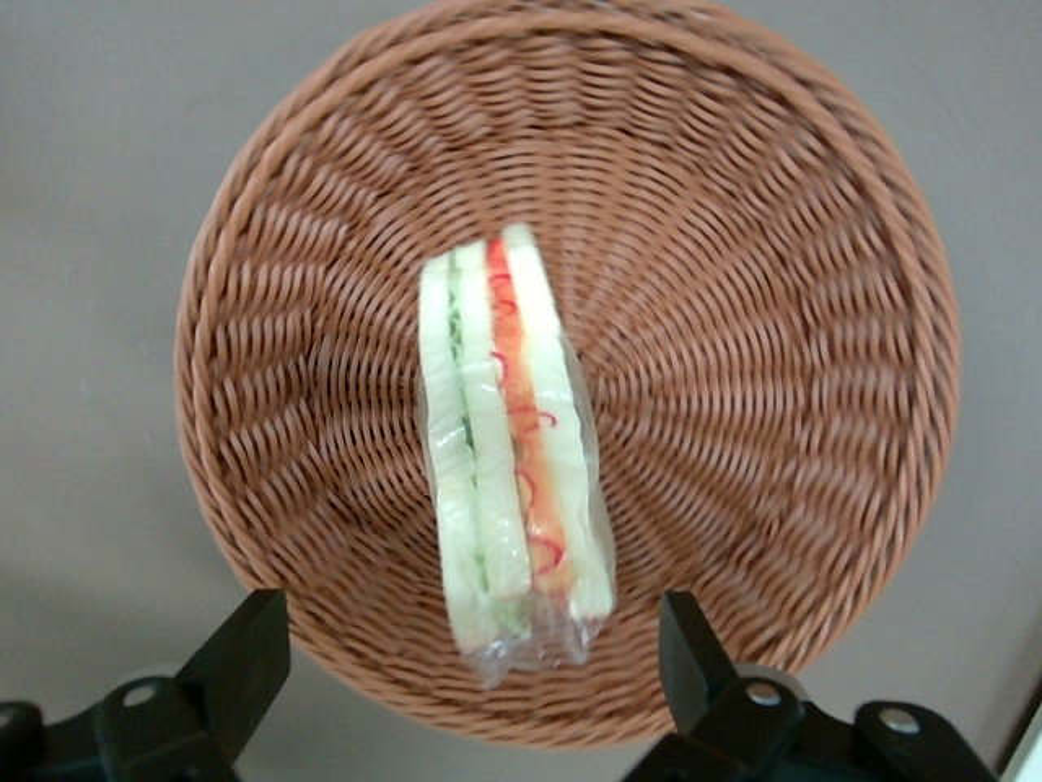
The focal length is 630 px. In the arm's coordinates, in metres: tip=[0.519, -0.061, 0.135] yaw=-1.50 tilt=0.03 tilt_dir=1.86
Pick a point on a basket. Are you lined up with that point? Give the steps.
Basket: pixel (746, 267)
Going straight down, the gripper lands at: (487, 557)
Offset right in the picture ≈ 0.104 m
Offset up in the picture ≈ 0.088 m
Picture right, in the arm's axes = (cos(yaw), sin(yaw)) = (cos(-1.50), sin(-1.50)) = (0.071, -0.997)
Picture up, in the arm's axes = (-sin(yaw), cos(yaw)) = (0.997, 0.071)
Move = offset right · picture right + offset up · picture up = 0.104 · (0.071, -0.997) + 0.088 · (0.997, 0.071) = (0.095, -0.097) m
New position = tip + move = (0.519, -0.061) + (0.095, -0.097) = (0.614, -0.158) m
Length of the move = √(0.095² + (-0.097)²) = 0.136 m
Lined up (within 0.02 m)? 0.136 ≥ 0.02, so no
